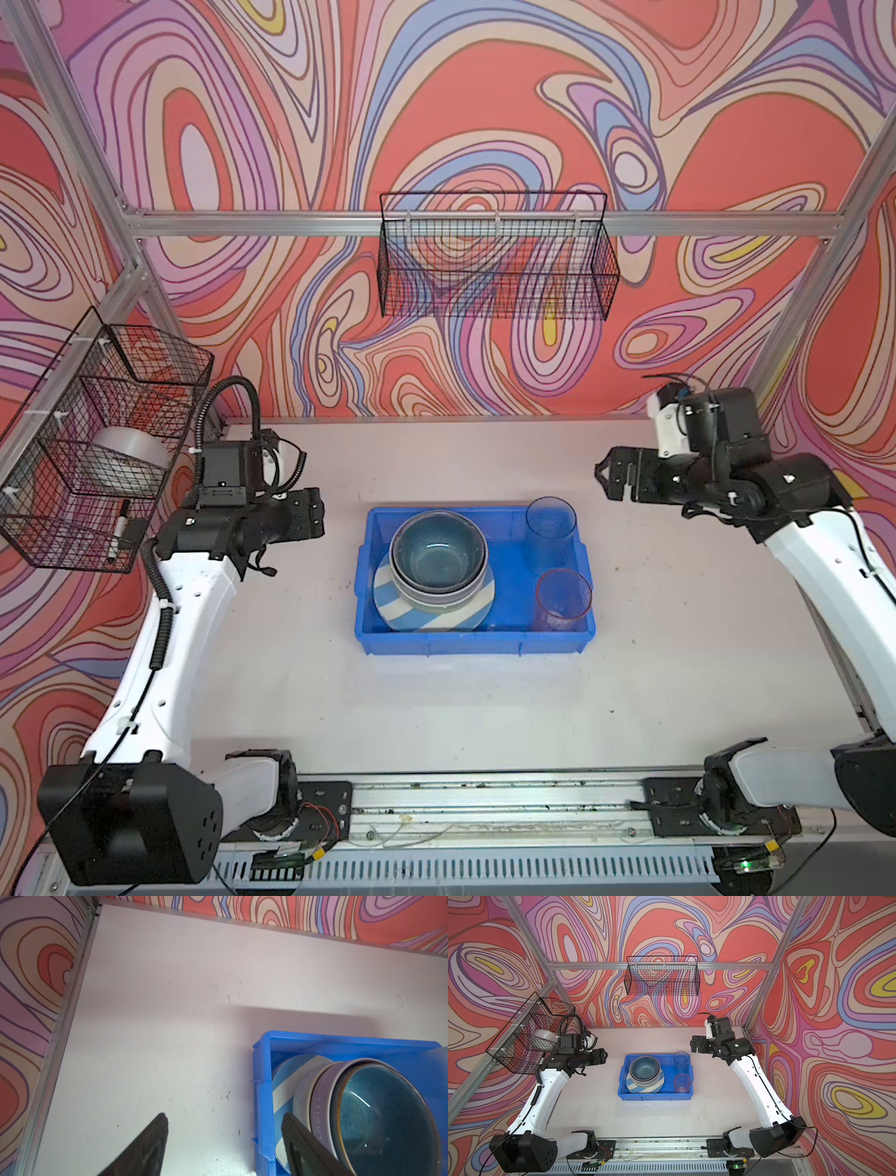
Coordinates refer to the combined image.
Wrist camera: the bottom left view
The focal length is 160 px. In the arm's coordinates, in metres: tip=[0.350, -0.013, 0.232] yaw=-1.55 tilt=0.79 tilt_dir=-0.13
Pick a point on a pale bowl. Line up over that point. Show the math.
Pale bowl: at (301, 1089)
Where the gripper would land: (205, 1099)
Gap right in the image: about 0.136 m
Gap up in the image: about 0.016 m
Image right, in the arm's axes = (cos(yaw), sin(yaw)) = (cos(-1.55), sin(-1.55)) = (0.021, -1.000)
Image up, in the arm's axes = (-sin(yaw), cos(yaw)) = (1.000, 0.021)
Move = gap right * image right + gap up * image up = 0.136 * (0.021, -1.000) + 0.016 * (1.000, 0.021) = (0.019, -0.136) m
Goal = tip + move = (0.350, -0.013) + (0.019, -0.136) = (0.369, -0.149) m
Distance to move = sqrt(0.019^2 + (-0.136)^2) = 0.137 m
Lined up before moving (within 0.02 m)? 0.137 >= 0.02, so no
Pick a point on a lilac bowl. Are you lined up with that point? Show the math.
Lilac bowl: at (322, 1102)
Where the gripper would land: (205, 1099)
Gap right in the image: about 0.133 m
Gap up in the image: about 0.003 m
Image right, in the arm's axes = (cos(yaw), sin(yaw)) = (cos(-1.55), sin(-1.55)) = (0.021, -1.000)
Image up, in the arm's axes = (-sin(yaw), cos(yaw)) = (1.000, 0.021)
Move = gap right * image right + gap up * image up = 0.133 * (0.021, -1.000) + 0.003 * (1.000, 0.021) = (0.006, -0.133) m
Goal = tip + move = (0.350, -0.013) + (0.006, -0.133) = (0.356, -0.146) m
Distance to move = sqrt(0.006^2 + (-0.133)^2) = 0.133 m
Lined up (within 0.02 m)? 0.133 >= 0.02, so no
